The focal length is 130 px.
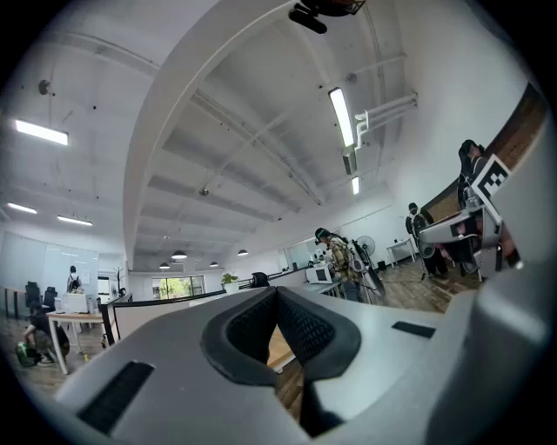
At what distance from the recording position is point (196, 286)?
523.7 cm

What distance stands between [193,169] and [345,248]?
3.414 meters

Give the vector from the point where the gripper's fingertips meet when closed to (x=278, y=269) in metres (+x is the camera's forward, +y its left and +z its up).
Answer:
(5.839, -0.109, -2.117)

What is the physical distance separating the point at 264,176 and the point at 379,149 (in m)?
3.368

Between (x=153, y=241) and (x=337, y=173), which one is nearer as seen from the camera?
(x=337, y=173)

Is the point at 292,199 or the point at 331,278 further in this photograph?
the point at 292,199

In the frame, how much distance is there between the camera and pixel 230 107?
1.567 meters

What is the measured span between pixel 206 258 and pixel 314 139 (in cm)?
656.8

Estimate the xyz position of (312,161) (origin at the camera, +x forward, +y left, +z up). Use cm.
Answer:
(315.0, -97.0, 163.4)

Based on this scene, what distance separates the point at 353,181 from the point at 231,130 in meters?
3.350

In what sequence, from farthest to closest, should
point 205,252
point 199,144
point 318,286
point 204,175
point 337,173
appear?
point 205,252 → point 337,173 → point 204,175 → point 199,144 → point 318,286

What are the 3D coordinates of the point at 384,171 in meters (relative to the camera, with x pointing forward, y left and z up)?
(3.779, -3.951, 1.904)

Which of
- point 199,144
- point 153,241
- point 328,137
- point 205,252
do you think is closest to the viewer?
point 199,144

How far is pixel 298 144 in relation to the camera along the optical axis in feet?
8.457

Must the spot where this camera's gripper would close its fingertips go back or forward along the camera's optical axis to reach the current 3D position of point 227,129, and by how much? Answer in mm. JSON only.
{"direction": "forward", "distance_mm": 1676}

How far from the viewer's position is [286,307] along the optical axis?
9.2 cm

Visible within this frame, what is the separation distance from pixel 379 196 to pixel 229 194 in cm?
568.8

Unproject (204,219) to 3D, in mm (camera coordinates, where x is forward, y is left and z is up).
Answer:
(4851, 2807, 174)

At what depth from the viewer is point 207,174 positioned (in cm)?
287.7

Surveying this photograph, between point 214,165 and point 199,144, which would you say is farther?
point 214,165

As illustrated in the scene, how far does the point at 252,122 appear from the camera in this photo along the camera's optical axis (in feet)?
6.308

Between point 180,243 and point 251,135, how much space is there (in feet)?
18.675

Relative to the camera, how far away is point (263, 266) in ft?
20.652

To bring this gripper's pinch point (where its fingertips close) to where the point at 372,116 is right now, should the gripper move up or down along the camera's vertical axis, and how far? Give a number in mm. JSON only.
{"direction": "up", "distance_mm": 1771}

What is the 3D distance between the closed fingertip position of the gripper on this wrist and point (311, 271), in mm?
2127

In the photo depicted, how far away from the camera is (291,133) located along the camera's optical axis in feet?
7.478

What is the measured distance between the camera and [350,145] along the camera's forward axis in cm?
214.8
